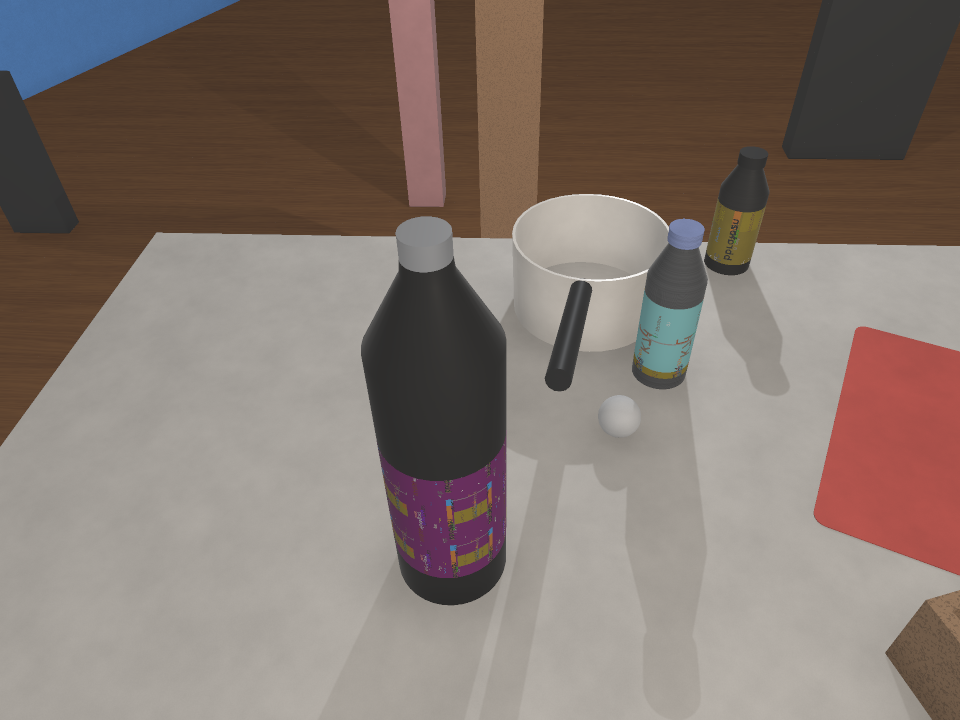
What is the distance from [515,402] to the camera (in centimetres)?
71.9

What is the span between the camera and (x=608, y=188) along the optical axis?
100.04 inches

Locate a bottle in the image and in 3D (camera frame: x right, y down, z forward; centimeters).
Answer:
(738, 214), at (29.2, -16.4, 81.2)

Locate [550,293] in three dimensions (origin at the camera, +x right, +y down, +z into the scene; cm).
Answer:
(7.2, -6.8, 73.5)

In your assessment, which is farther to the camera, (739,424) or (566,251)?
(566,251)

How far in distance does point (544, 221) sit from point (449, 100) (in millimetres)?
2505

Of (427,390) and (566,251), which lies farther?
(566,251)

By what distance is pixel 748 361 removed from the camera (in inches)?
29.71

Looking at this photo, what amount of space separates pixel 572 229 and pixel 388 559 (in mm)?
456

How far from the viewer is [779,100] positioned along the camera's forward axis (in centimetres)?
305.5

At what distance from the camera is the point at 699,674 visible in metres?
0.515

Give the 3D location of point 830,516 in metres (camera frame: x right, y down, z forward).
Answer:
(0.297, 0.133, 0.610)

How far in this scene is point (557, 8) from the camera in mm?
4034

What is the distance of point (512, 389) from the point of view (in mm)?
732

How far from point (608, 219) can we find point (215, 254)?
0.500 meters

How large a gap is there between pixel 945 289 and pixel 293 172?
7.569 feet

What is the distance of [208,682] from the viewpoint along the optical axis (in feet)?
1.702

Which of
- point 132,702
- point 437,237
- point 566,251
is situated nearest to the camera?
point 437,237

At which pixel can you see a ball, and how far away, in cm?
(619, 416), 65.5 cm
